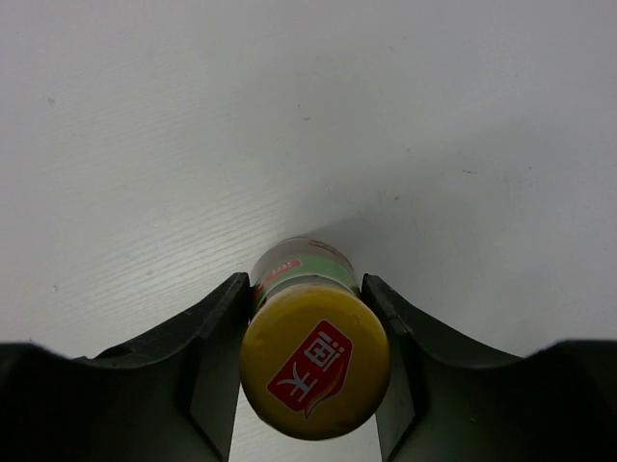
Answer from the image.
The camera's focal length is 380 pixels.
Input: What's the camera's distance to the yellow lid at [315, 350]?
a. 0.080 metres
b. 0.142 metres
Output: a
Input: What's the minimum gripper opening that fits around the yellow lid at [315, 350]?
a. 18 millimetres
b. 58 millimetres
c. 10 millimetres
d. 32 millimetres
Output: d
